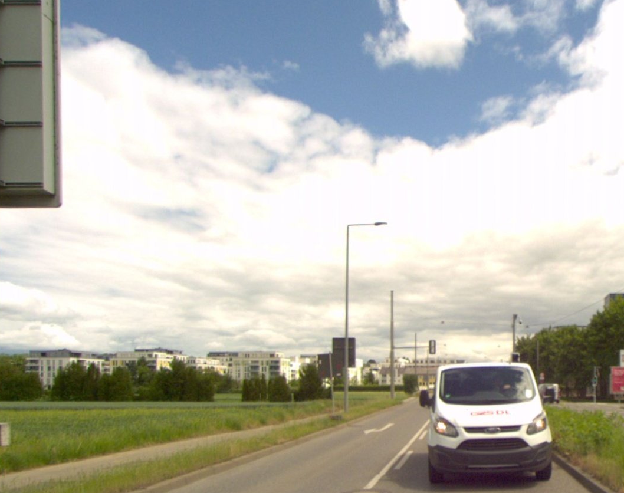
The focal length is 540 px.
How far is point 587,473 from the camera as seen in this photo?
23.3 ft

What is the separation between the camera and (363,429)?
20.3 metres

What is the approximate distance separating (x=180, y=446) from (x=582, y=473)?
18.5m

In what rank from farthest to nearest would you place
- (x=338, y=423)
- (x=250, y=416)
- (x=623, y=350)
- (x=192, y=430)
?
(x=623, y=350)
(x=250, y=416)
(x=192, y=430)
(x=338, y=423)

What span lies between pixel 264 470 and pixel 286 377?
56217 mm

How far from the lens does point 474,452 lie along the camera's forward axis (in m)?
7.07

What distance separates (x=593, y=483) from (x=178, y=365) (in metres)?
67.5

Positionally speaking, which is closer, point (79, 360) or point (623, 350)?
point (623, 350)

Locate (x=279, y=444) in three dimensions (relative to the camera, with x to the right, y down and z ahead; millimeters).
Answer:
(-896, 5089, 14146)

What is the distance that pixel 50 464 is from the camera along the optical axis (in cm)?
1767

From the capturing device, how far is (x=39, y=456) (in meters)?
17.6

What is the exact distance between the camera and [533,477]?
7.71 meters

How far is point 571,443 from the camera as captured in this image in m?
8.47

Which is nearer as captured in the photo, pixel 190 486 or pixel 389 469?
pixel 190 486

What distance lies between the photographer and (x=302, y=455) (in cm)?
1327

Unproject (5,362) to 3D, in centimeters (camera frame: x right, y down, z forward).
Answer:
(-3594, 1510, 7721)

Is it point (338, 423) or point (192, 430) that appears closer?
point (338, 423)

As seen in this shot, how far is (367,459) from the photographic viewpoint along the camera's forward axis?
39.6 feet

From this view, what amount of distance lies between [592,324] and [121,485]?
241 feet

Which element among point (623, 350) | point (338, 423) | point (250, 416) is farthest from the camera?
point (623, 350)

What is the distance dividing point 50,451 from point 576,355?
6779 centimetres

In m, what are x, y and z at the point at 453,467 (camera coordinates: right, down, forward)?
(1.92, 3.04, 7.01)

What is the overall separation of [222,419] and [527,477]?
2462 centimetres
